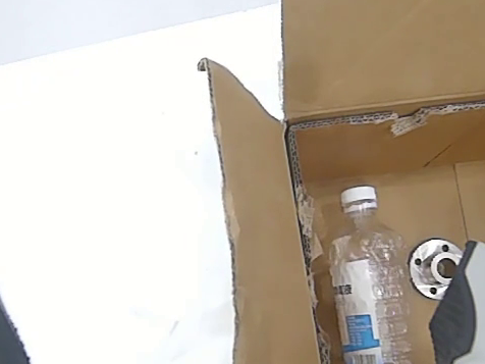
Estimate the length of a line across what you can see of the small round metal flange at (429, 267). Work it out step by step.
Physical size ≈ 5.7 cm
Endpoints: (419, 293), (442, 238)
Size in the image = √((442 - 419)² + (293 - 238)²) = 60 px
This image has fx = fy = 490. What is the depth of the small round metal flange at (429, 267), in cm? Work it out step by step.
Distance from the camera = focal length · physical size / size in the image = 490 · 5.7 / 60 = 46.5 cm
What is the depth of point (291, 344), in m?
0.24
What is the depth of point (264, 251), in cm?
22.9
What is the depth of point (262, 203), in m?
0.24
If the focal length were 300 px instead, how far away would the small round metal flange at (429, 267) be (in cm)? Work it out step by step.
Distance from the camera = focal length · physical size / size in the image = 300 · 5.7 / 60 = 28.5 cm
